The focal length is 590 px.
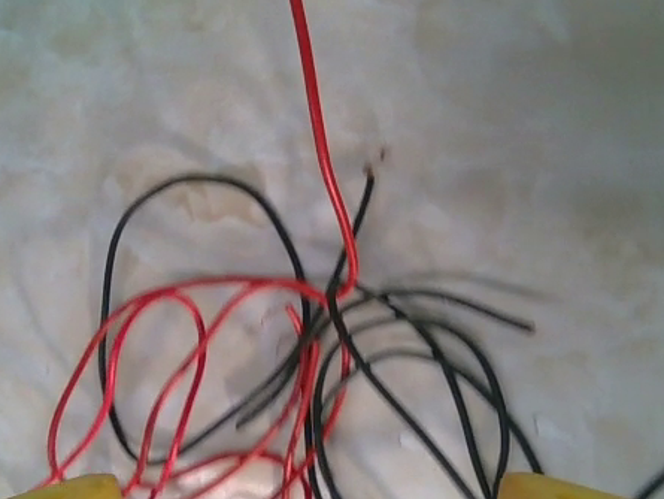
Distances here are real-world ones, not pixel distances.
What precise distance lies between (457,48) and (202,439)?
193mm

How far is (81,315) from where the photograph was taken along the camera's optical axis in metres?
0.274

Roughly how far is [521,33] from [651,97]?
0.051 metres

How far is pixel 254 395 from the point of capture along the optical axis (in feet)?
0.810

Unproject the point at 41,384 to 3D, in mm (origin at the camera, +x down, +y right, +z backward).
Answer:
(66, -143, -278)

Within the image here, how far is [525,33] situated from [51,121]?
0.219m

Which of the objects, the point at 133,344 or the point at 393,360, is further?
the point at 133,344

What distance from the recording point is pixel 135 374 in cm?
26.4

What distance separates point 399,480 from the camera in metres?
0.228

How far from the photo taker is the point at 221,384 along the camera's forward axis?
9.91 inches

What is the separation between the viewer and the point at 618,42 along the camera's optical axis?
8.55 inches

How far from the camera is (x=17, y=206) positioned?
28.8cm

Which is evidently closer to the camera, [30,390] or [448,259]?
[448,259]

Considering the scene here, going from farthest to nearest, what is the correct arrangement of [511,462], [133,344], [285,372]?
[133,344] → [285,372] → [511,462]

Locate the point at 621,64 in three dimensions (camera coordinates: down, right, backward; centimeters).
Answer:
(-6.5, 10.3, -21.6)

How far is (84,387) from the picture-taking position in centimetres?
27.1

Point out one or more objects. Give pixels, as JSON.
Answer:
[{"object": "red-and-black wire knot", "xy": [314, 350]}]

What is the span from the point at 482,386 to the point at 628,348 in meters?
0.052
